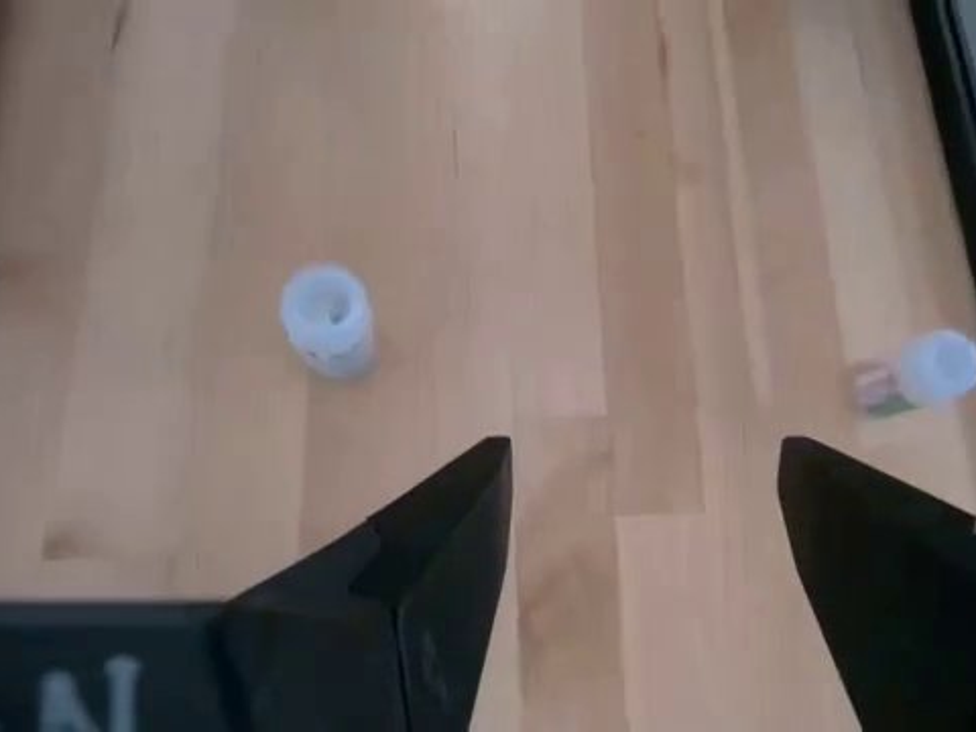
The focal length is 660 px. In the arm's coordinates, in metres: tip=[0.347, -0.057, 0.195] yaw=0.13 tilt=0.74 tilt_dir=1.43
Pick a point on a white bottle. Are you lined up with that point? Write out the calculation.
White bottle: at (324, 295)
Where the gripper would land if it went straight down: (495, 551)
Error right in the image ≈ -0.077 m
Error up in the image ≈ 0.090 m
Image right, in the arm's axes = (cos(yaw), sin(yaw)) = (cos(0.13), sin(0.13)) = (0.992, 0.130)
Image up, in the arm's axes = (-sin(yaw), cos(yaw)) = (-0.130, 0.992)
Move = error right × image right + error up × image up = -0.077 × (0.992, 0.130) + 0.090 × (-0.130, 0.992) = (-0.088, 0.079) m
New position = tip + move = (0.347, -0.057) + (-0.088, 0.079) = (0.259, 0.022) m
Length of the move = √((-0.088)² + 0.079²) = 0.118 m
Lined up (within 0.02 m)? 0.118 ≥ 0.02, so no
